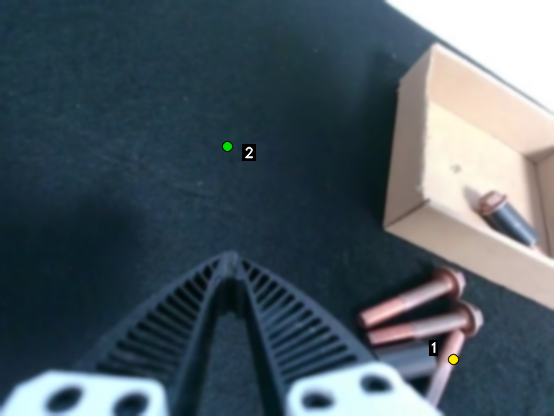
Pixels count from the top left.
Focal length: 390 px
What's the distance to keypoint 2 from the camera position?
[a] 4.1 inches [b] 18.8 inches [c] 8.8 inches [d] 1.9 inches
c
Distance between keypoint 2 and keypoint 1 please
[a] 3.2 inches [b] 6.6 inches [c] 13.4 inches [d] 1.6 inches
b
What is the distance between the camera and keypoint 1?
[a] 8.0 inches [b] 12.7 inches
a
